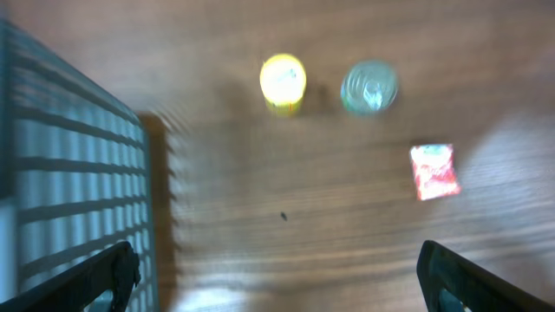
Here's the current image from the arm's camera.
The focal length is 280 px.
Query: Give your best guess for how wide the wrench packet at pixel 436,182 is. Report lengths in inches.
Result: 2.1
